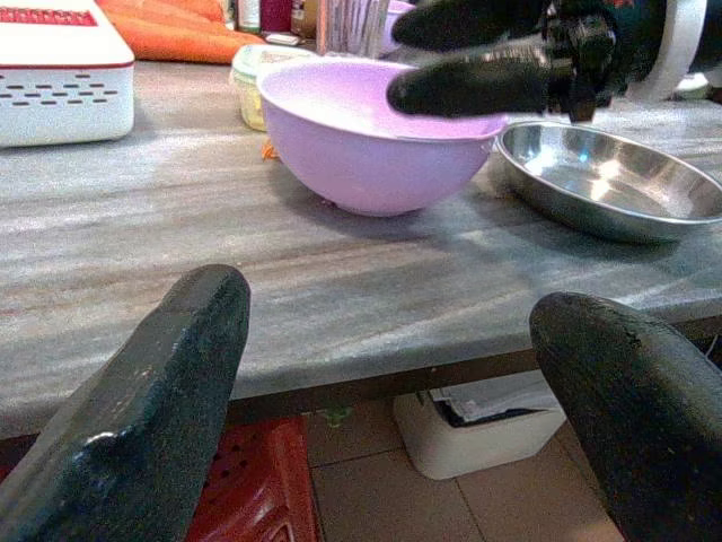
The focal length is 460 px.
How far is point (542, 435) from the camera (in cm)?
85.6
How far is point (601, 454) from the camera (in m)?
0.075
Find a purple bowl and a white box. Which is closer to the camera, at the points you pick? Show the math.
Purple bowl: at (377, 160), depth: about 21.7 cm
White box: at (442, 451), depth: about 79.4 cm
Compare the depths: 21.7 < 79.4
Closer: purple bowl
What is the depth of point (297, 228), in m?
0.242
